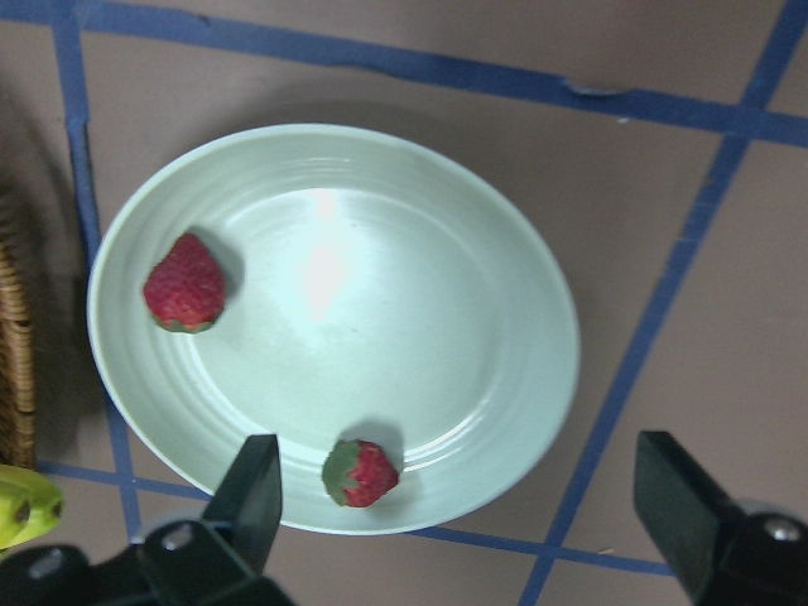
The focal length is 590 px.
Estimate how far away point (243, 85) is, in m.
0.209
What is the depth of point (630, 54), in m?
0.193
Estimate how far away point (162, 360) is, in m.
0.258
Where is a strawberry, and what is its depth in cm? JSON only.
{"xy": [357, 470], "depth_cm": 26.7}
